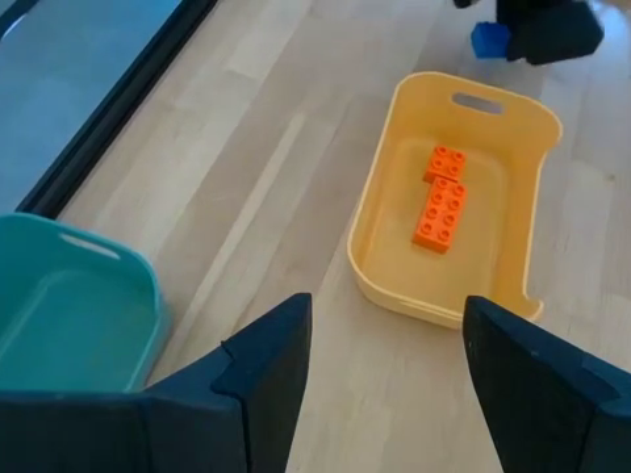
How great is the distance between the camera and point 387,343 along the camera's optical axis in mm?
355

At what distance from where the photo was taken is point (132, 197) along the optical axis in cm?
40.8

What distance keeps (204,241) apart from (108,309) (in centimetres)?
9.5

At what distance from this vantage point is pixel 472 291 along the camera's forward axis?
0.37 metres

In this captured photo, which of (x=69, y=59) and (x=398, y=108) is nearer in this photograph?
(x=398, y=108)

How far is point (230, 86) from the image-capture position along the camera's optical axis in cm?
46.2

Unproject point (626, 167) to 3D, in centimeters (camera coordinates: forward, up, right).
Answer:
(42.5, 7.3, 32.9)

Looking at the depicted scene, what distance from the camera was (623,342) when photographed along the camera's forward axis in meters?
0.35

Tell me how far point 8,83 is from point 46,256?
160.7cm

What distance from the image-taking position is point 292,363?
0.09 metres

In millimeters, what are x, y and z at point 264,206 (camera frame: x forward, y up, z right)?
(406, 28, -47)

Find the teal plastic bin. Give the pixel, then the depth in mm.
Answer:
(40, 309), 362 mm

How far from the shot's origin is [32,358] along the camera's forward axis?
346 millimetres

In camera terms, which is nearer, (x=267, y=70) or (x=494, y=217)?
(x=494, y=217)

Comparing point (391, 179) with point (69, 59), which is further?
point (69, 59)

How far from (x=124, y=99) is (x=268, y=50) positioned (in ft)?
0.54

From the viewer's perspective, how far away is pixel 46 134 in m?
1.49

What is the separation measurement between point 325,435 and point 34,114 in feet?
5.39
